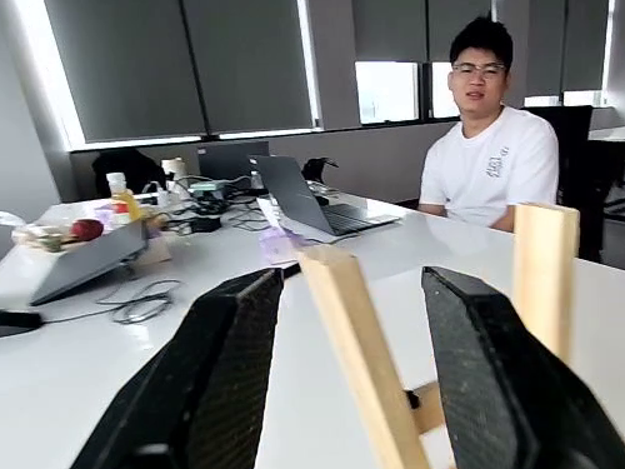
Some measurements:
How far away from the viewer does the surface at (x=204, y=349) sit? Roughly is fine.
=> 6 centimeters
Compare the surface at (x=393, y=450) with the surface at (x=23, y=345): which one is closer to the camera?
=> The surface at (x=393, y=450)
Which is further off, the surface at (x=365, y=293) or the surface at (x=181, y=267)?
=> The surface at (x=181, y=267)
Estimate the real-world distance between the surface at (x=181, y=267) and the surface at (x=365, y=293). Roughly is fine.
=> 78 centimeters
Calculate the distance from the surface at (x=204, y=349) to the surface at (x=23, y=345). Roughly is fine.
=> 71 centimeters
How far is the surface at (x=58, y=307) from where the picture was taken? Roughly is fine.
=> 74 centimeters
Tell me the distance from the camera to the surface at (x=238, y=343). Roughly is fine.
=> 7 centimeters
